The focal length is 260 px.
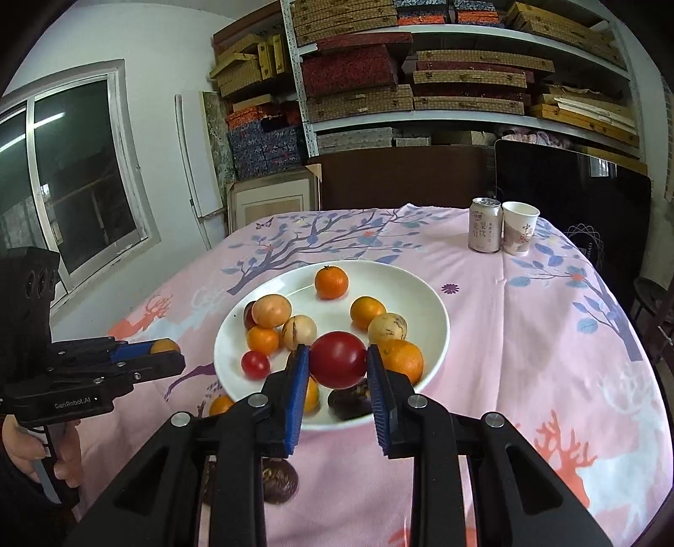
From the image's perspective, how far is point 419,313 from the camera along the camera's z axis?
0.932 feet

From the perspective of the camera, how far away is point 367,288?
35.2cm

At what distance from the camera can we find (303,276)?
375 millimetres

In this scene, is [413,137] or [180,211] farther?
[180,211]

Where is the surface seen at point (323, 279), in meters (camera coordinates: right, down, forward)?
(-0.020, -0.010, 0.338)

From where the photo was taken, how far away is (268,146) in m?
1.37

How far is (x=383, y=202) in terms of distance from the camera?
3.957 feet

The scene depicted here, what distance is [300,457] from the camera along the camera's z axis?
180 mm

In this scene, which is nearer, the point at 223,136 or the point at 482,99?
the point at 482,99

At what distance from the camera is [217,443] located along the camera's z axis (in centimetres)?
6.1

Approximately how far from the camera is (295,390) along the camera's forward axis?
0.09m

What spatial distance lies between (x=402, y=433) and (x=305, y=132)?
4.724 ft

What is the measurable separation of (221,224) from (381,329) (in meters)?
1.61

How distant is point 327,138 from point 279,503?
1423 millimetres

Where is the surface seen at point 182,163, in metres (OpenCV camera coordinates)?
(-0.914, -0.721, 1.188)

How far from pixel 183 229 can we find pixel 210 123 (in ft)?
2.30

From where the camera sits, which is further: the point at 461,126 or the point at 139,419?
the point at 461,126

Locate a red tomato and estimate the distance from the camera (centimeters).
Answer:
(338, 364), 12.5 centimeters
